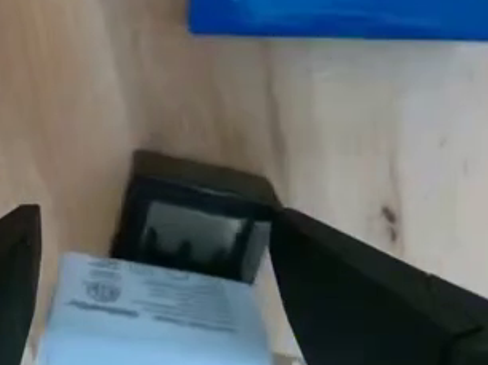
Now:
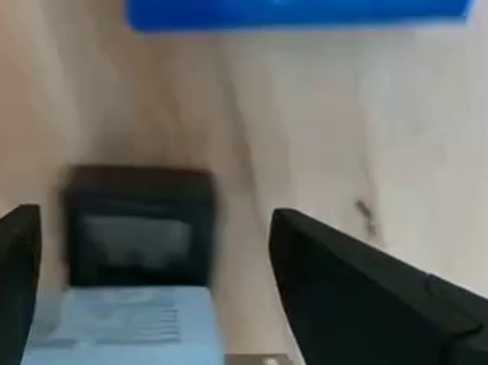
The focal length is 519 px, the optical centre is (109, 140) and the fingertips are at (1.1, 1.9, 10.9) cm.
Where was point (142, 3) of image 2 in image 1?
[203, 10]
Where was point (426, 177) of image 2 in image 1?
[449, 188]
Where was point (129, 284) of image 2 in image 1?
[178, 268]
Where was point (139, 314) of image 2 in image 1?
[193, 299]
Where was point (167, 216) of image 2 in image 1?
[214, 210]
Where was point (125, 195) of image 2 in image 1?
[178, 185]
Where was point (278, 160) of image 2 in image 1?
[312, 163]
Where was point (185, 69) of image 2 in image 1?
[235, 71]
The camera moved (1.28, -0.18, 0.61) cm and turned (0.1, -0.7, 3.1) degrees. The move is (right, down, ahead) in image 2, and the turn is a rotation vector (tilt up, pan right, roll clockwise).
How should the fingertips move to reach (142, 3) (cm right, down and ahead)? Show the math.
Match in image 1: (203, 10)
Lens distortion: small
Corrected for the turn = (203, 10) rotated by (-0.1, 0.7, -3.1) degrees = (202, 6)
Shift in x = 202 - 142 = 60 px
Pixels from centre = 202 - 109 = 93 px
Depth = (focal length · move right - pixels from centre · move ahead) / shift = (519 · 1.28 - 93 · 0.61) / 60 = (664.32 - 56.73) / 60 = 607.59 / 60 = 10.1 cm
Right of the camera = (x - centre x) · depth / focal length = (142 - 109) · 10.1 / 519 = 0.6 cm
Down from the camera = (y - centre y) · depth / focal length = (3 - 140) · 10.1 / 519 = -2.7 cm
From the fingertips = (right, down, depth) - fingertips = (0.6, -2.7, 10.1) - (1.1, 1.9, 10.9) = (-0.5, -4.6, -0.8) cm
Would closing now pinch that exact spot? no
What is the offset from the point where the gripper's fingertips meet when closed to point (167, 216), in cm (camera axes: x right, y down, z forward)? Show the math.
Match in image 1: (214, 210)
Lens distortion: small
Corrected for the turn = (214, 210) rotated by (-0.1, 0.7, -3.1) degrees = (224, 205)
Shift in x = 224 - 167 = 57 px
Pixels from centre = 224 - 109 = 115 px
Depth = (focal length · move right - pixels from centre · move ahead) / shift = (519 · 1.28 - 115 · 0.61) / 57 = (664.32 - 70.15) / 57 = 594.17 / 57 = 10.4 cm
Right of the camera = (x - centre x) · depth / focal length = (167 - 109) · 10.4 / 519 = 1.2 cm
Down from the camera = (y - centre y) · depth / focal length = (216 - 140) · 10.4 / 519 = 1.5 cm
From the fingertips = (right, down, depth) - fingertips = (1.2, 1.5, 10.4) - (1.1, 1.9, 10.9) = (0.1, -0.4, -0.5) cm
Would closing now pinch that exact spot? yes
